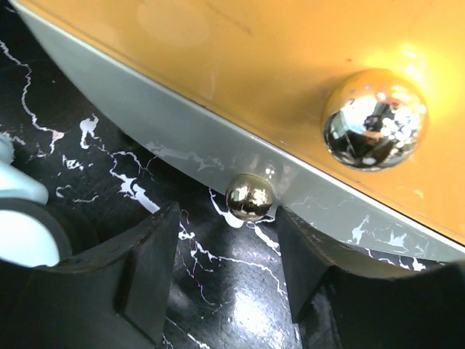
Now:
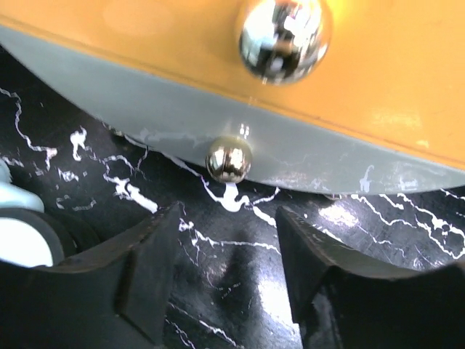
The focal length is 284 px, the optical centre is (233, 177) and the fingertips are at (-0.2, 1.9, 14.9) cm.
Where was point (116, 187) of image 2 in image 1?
[122, 185]
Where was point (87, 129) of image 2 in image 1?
[99, 118]
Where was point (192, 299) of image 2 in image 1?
[183, 311]
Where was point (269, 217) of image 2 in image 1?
[269, 239]
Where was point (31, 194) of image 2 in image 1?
[36, 183]
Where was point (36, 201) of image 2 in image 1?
[42, 192]
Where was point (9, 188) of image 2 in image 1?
[12, 174]
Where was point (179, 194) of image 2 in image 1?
[184, 201]
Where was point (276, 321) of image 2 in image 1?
[260, 343]
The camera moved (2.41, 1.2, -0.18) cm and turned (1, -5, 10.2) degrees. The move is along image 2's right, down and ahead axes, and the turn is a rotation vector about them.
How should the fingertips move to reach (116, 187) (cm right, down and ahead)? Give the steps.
In image 1: (122, 185)
Lens distortion: small
With the camera's turn undone = (122, 185) rotated by (-1, 5, -10.2) degrees = (153, 206)
Shift in x = 153 - 116 = 37 px
Pixels from centre = 153 - 233 = -80 px
Depth = (focal length * move right - pixels from centre * move ahead) / shift = (284 * 2.41 - (-80) * (-0.18)) / 37 = (684.44 - 14.4) / 37 = 670.04 / 37 = 18.1 cm
Right of the camera = (x - centre x) * depth / focal length = (116 - 233) * 18.1 / 284 = -7.5 cm
Down from the camera = (y - centre y) * depth / focal length = (187 - 177) * 18.1 / 284 = 0.6 cm
Offset = (right, down, depth) - fingertips = (-7.5, 0.6, 18.1) - (-0.2, 1.9, 14.9) = (-7.3, -1.3, 3.2) cm
Would the fingertips close on that exact spot? no
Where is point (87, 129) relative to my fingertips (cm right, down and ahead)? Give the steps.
In image 1: (99, 118)
Lens distortion: small
With the camera's turn undone = (99, 118) rotated by (-1, 5, -10.2) degrees = (121, 147)
Shift in x = 121 - 87 = 34 px
Pixels from centre = 121 - 233 = -112 px
Depth = (focal length * move right - pixels from centre * move ahead) / shift = (284 * 2.41 - (-112) * (-0.18)) / 34 = (684.44 - 20.16) / 34 = 664.28 / 34 = 19.5 cm
Right of the camera = (x - centre x) * depth / focal length = (87 - 233) * 19.5 / 284 = -10.0 cm
Down from the camera = (y - centre y) * depth / focal length = (129 - 177) * 19.5 / 284 = -3.3 cm
Offset = (right, down, depth) - fingertips = (-10.0, -3.3, 19.5) - (-0.2, 1.9, 14.9) = (-9.8, -5.2, 4.6) cm
Would the fingertips close on that exact spot? no
